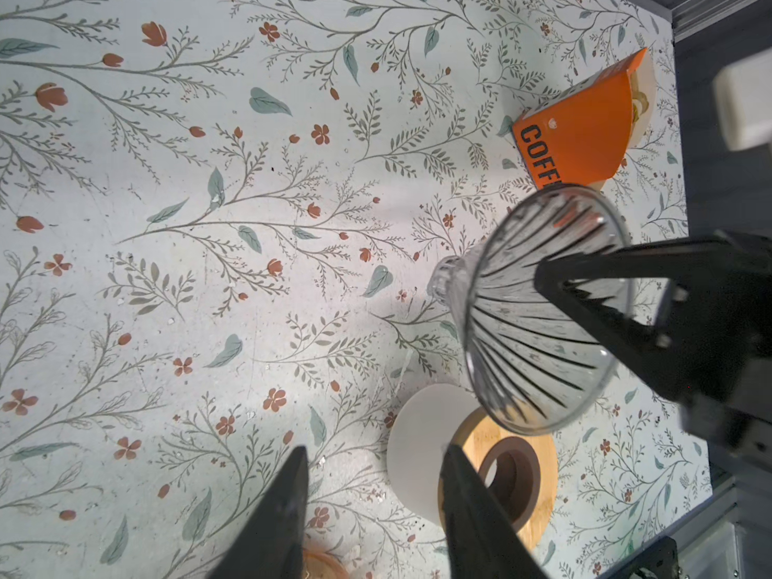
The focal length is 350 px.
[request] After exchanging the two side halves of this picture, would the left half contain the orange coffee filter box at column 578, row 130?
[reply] yes
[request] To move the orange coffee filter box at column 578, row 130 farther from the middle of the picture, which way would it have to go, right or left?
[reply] right
